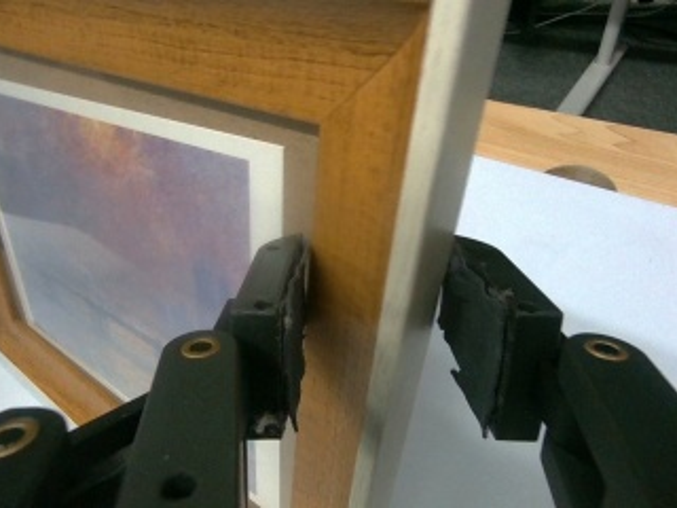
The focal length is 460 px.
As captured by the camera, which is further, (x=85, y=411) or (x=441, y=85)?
(x=85, y=411)

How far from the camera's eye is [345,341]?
0.306 feet

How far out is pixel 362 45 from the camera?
7.3cm

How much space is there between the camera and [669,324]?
0.220 metres

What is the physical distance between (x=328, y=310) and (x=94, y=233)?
120mm

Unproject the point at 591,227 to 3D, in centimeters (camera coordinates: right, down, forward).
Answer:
(14.5, -1.5, 26.6)

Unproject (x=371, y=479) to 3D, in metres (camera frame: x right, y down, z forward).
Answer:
(0.007, 0.049, 0.100)

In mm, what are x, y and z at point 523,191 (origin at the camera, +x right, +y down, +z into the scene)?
(117, -40, 294)

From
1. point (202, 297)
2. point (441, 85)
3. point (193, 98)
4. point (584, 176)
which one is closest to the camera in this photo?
point (441, 85)

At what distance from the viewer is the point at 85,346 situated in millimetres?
209

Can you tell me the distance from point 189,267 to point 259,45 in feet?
0.237

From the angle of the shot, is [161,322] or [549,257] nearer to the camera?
[161,322]

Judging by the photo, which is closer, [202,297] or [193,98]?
[193,98]

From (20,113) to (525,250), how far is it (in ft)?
0.822

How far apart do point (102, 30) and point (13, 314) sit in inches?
7.84

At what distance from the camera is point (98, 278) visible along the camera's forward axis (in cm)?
18.1

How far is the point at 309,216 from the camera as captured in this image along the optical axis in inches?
3.72

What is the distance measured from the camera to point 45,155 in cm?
17.1

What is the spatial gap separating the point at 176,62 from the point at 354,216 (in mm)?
52

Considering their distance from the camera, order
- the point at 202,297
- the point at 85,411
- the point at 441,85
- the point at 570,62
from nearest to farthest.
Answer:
the point at 441,85 < the point at 202,297 < the point at 85,411 < the point at 570,62

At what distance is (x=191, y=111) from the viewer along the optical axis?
0.102m

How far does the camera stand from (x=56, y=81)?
0.483ft

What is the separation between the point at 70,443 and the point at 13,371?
25.8 centimetres
